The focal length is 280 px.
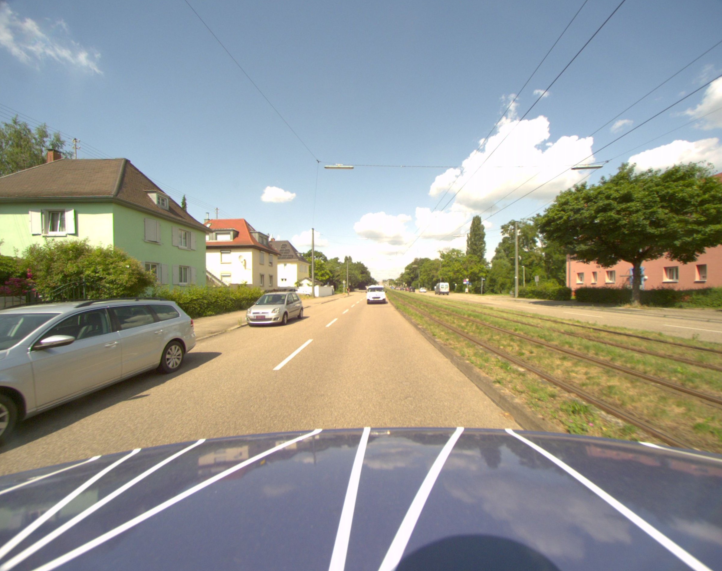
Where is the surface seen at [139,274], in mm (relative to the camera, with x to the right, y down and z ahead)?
(-8834, -418, 11280)

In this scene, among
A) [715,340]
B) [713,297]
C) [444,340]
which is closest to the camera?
[444,340]

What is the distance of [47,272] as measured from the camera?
34.5 ft

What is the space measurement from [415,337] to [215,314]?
511 inches

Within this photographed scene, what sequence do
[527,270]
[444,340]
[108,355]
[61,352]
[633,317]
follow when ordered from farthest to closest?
1. [527,270]
2. [633,317]
3. [444,340]
4. [108,355]
5. [61,352]

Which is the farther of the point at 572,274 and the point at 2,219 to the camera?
the point at 572,274

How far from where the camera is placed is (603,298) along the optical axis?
23377 mm

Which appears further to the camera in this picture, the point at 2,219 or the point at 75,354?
the point at 2,219

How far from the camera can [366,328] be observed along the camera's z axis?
36.8 feet

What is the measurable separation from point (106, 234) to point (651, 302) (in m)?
36.3

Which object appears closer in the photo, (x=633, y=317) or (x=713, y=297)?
(x=633, y=317)

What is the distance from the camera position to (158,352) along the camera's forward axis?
16.7 ft

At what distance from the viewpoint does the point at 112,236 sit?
16710 millimetres

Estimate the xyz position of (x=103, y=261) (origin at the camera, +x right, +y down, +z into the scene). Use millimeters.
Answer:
(-9868, -904, 10849)

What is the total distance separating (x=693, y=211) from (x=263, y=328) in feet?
80.4

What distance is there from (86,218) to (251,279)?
18991 millimetres

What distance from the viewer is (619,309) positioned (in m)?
18.6

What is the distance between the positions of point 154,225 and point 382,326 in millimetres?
18037

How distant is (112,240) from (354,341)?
17098mm

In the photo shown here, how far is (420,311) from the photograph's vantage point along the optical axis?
16341mm

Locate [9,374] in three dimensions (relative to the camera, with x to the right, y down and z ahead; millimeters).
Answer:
(-3860, 977, 3115)

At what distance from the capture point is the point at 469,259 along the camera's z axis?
68220 mm

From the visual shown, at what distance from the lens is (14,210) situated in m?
17.0
